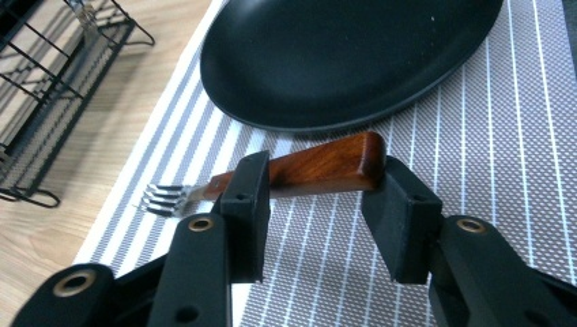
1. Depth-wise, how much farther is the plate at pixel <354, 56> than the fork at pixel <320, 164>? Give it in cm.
Just about 11.2 cm.
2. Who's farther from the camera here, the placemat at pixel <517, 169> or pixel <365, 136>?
The placemat at pixel <517, 169>, I'd say.
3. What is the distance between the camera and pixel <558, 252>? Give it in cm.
The depth is 12.3 cm.
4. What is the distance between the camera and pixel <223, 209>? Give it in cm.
About 7.5 cm.
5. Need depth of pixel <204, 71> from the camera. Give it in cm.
It's 23.0 cm away.
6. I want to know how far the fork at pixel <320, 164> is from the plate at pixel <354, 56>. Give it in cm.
Looks like 14.0 cm.
